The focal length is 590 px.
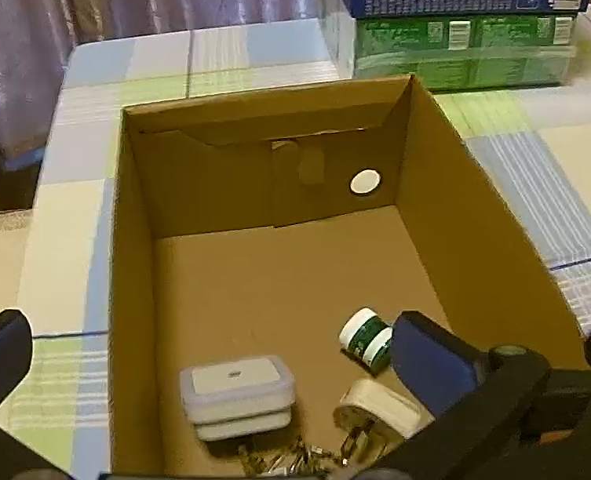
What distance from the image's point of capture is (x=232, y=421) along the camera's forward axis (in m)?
0.315

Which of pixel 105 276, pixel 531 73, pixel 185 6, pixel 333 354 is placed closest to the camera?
pixel 333 354

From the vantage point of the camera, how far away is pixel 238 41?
2.296 ft

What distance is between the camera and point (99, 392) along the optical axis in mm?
372

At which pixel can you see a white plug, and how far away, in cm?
(376, 411), 31.9 cm

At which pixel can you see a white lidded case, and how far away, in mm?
(238,387), 319 mm

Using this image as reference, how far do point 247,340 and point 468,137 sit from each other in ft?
1.026

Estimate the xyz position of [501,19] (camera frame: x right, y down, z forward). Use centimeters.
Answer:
(22.2, -22.3, 55.8)

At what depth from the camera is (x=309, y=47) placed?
0.687 metres

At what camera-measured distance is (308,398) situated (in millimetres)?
375

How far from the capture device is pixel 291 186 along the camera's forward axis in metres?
0.453

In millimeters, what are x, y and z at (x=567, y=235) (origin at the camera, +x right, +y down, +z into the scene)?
(239, 1, 475)

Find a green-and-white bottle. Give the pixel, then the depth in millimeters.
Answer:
[364, 336], 375 millimeters

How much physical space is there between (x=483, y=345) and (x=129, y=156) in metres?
0.262

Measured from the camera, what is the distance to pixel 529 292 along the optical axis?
298mm

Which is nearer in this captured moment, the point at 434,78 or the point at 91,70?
the point at 434,78

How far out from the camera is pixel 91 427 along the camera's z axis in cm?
35.3

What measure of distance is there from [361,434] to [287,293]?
0.447 feet

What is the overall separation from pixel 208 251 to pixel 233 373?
0.141 metres

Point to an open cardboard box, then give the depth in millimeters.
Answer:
(478,180), 340 millimeters

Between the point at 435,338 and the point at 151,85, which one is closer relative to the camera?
the point at 435,338
